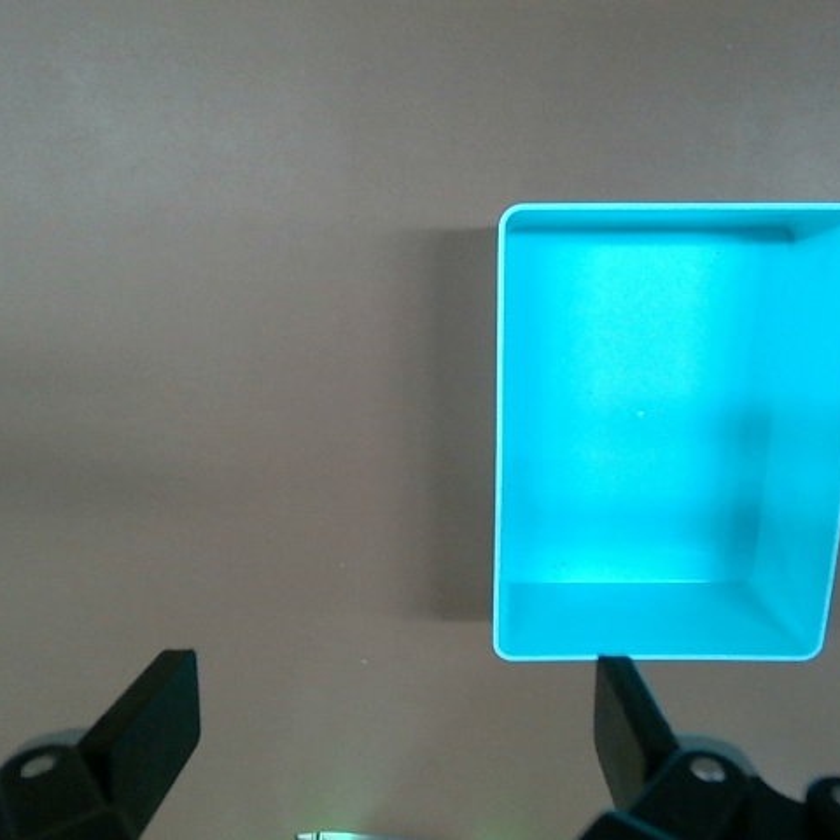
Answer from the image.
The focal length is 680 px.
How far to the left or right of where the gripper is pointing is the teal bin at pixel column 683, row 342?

right: 0.200 m

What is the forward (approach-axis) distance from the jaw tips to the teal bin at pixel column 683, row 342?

0.381 m

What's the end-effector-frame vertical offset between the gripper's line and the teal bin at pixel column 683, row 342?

up: 0.080 m

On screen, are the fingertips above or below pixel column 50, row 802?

above

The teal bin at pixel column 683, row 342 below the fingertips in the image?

no

